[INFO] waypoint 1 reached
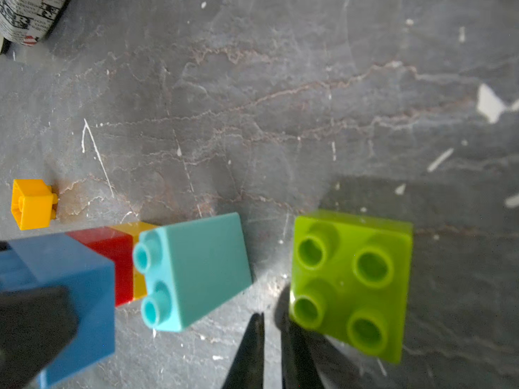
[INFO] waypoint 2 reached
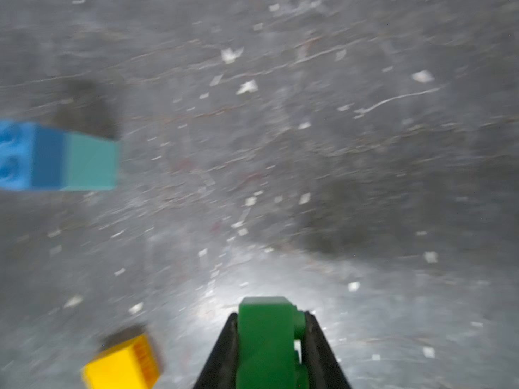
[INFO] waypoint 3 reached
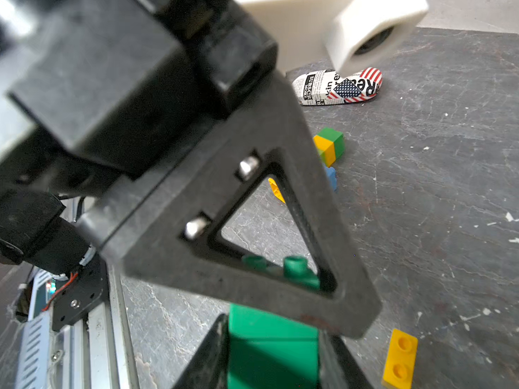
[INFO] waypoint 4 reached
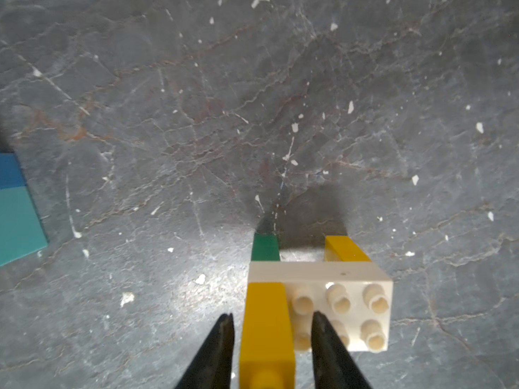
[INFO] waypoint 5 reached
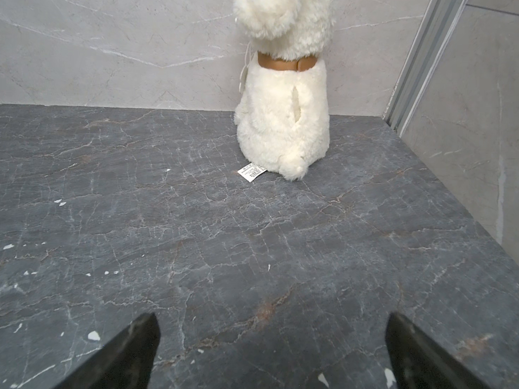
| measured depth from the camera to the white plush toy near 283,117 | 25.7 centimeters |
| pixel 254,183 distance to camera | 29.3 centimeters |
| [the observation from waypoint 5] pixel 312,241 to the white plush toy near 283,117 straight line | 12.9 centimeters |
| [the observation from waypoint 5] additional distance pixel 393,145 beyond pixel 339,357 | 21.5 centimeters |
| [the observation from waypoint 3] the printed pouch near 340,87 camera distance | 37.8 centimeters |
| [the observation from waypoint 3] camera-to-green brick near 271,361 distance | 7.5 centimeters |
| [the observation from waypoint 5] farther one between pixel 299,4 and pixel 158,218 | Pixel 158,218 |
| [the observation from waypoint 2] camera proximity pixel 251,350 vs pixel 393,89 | Pixel 251,350 |
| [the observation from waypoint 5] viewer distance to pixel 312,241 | 23.8 centimeters |
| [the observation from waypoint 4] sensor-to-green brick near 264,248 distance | 14.3 centimeters |
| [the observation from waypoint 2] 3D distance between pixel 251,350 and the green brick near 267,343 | 0.5 centimeters |
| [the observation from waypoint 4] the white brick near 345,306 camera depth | 10.5 centimeters |
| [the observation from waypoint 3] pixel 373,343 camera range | 19.6 centimeters |
